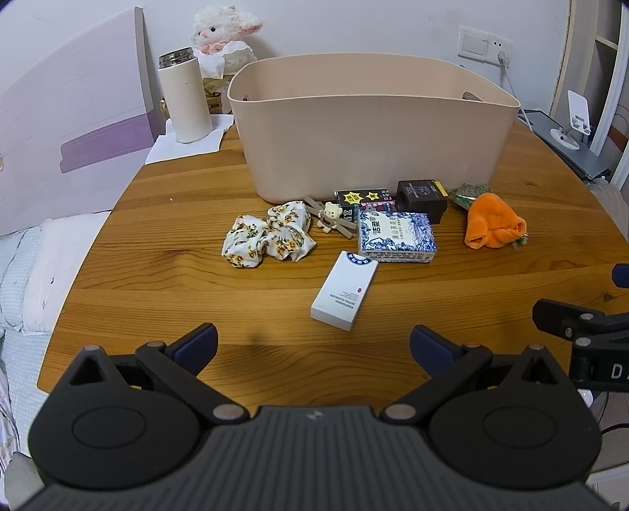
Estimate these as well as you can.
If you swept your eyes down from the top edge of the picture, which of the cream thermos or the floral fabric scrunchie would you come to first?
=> the cream thermos
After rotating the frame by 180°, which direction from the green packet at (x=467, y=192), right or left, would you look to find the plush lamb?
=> right
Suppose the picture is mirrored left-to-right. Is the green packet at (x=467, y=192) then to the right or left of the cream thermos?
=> left
